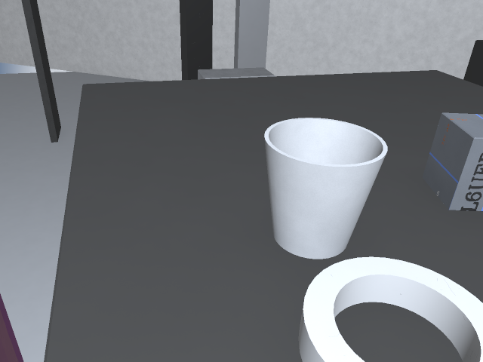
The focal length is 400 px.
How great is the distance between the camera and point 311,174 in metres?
0.255

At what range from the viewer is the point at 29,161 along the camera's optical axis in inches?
96.22

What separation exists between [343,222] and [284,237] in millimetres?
46

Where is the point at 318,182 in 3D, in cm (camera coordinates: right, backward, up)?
(5.0, -25.7, -0.1)

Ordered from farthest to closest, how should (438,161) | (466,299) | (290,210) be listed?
(438,161) → (290,210) → (466,299)

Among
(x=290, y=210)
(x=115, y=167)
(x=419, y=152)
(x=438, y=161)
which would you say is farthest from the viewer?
(x=419, y=152)

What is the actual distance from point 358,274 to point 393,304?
3.6 cm

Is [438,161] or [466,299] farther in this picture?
[438,161]

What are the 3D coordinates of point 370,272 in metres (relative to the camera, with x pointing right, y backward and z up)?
(0.081, -0.254, -0.058)

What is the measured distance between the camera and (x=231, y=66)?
3.781 metres

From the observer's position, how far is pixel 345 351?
202mm

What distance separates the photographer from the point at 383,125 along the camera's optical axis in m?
0.552

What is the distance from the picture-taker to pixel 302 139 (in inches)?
12.77

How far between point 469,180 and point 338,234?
15.1cm

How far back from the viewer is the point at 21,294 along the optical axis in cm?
151.1

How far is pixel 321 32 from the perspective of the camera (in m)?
3.423

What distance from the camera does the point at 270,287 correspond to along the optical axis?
10.72 inches

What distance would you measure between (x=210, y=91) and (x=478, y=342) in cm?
53.1

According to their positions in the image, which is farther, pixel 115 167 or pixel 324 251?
pixel 115 167

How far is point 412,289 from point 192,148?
0.937 ft

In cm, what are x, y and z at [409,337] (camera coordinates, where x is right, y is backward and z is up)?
(10.1, -24.1, -9.4)

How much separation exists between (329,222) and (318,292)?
0.188 feet
